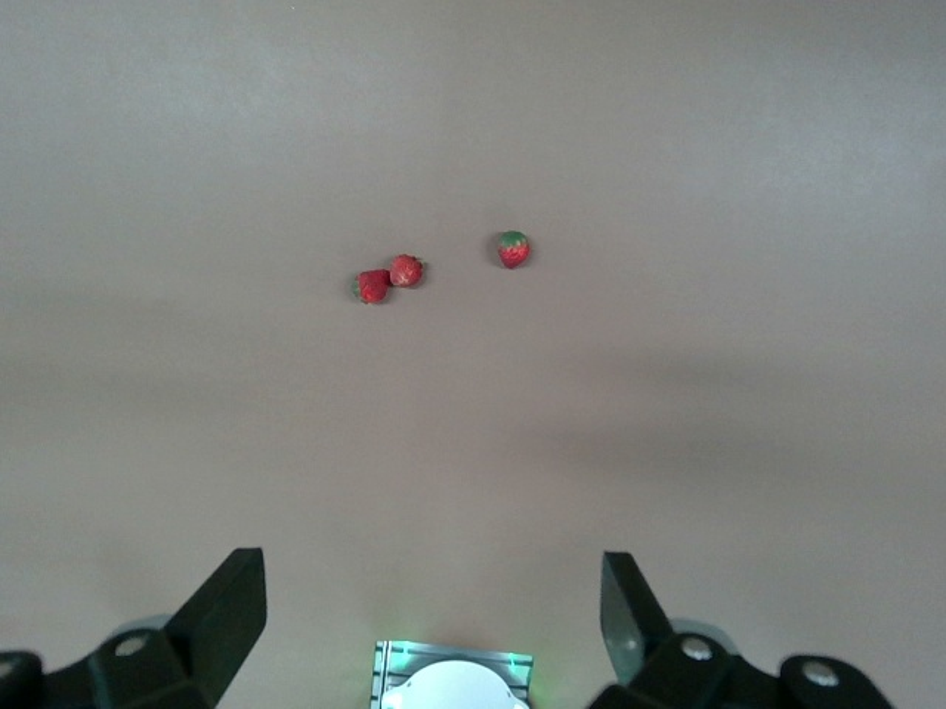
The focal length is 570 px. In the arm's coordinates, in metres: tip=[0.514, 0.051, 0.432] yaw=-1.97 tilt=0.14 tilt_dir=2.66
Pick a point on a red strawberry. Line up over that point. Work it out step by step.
Red strawberry: at (513, 244)
Going straight down, the gripper lands at: (465, 308)
Offset right in the image ≈ 0.047 m
Offset up in the image ≈ 0.066 m
Image right, in the arm's axes = (cos(yaw), sin(yaw)) = (cos(-1.97), sin(-1.97)) = (-0.389, -0.921)
Image up, in the arm's axes = (-sin(yaw), cos(yaw)) = (0.921, -0.389)
Move = offset right × image right + offset up × image up = 0.047 × (-0.389, -0.921) + 0.066 × (0.921, -0.389) = (0.043, -0.069) m
New position = tip + move = (0.514, 0.051) + (0.043, -0.069) = (0.557, -0.018) m
Length of the move = √(0.043² + (-0.069)²) = 0.081 m
Lined up already (within 0.02 m)? 0.081 ≥ 0.02, so no
